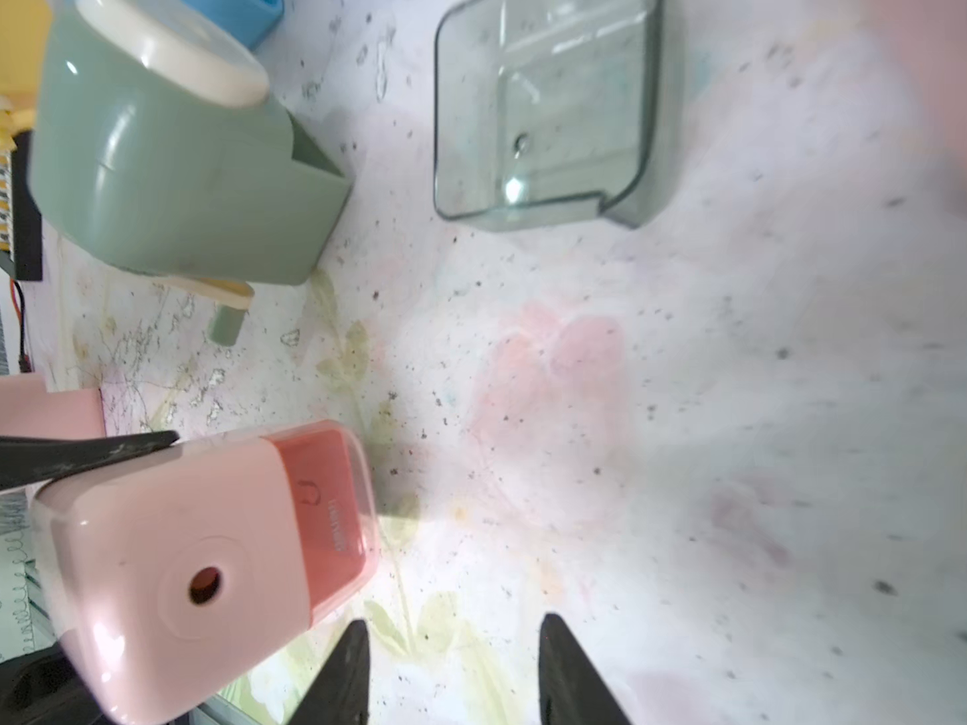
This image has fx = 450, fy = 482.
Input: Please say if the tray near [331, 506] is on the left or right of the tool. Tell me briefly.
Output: Should be left.
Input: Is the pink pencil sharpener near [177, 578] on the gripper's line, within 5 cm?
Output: nope
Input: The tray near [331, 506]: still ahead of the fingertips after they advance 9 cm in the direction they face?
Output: nope
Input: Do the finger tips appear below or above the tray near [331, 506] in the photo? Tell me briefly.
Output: In the photo, the finger tips are below the tray near [331, 506].
